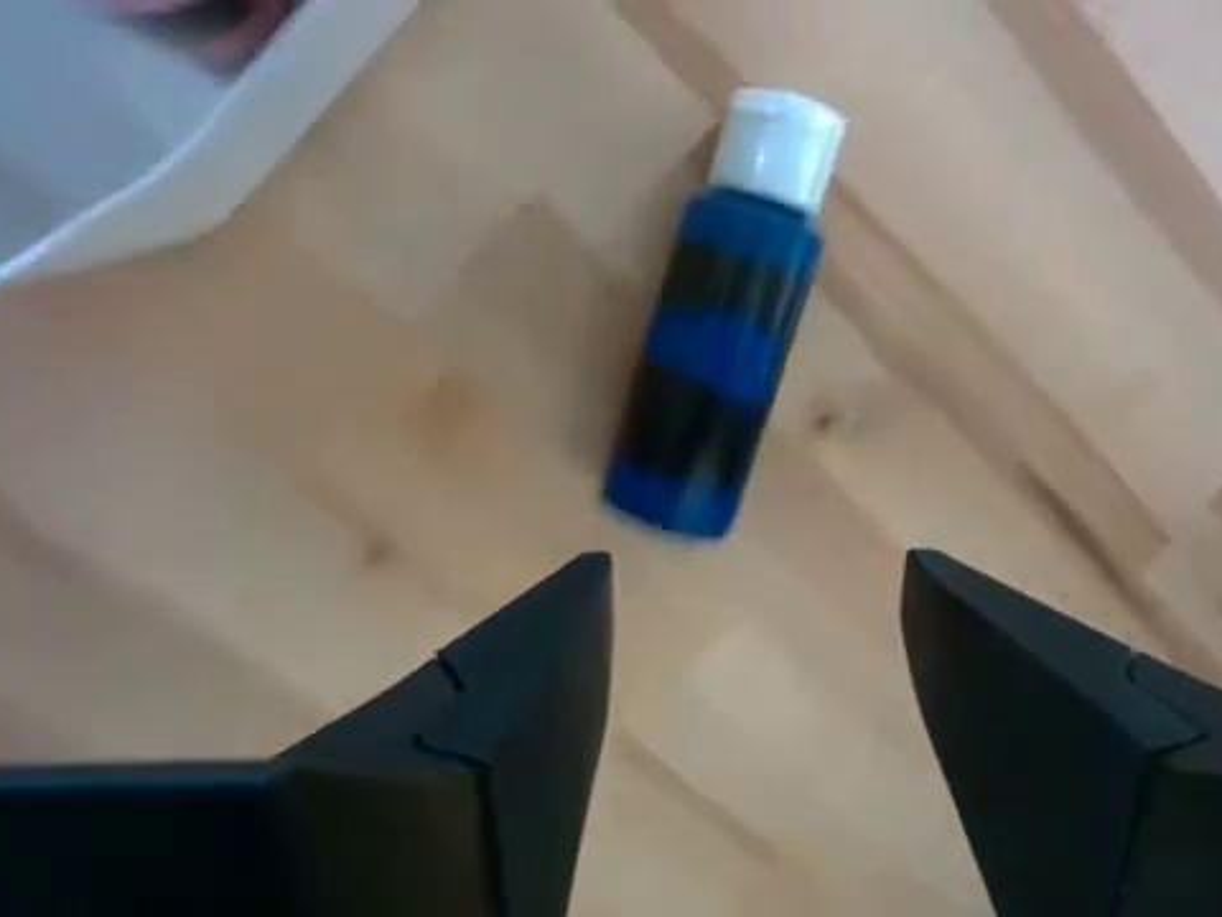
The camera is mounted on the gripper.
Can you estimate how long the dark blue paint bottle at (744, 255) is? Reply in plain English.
It's 9.9 centimeters long.

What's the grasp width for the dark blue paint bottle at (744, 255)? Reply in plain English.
Somewhere near 3.0 centimeters.

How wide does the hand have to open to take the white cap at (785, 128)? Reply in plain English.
It measures about 2.6 centimeters.

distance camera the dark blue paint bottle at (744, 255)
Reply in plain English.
Somewhere near 17.9 centimeters.

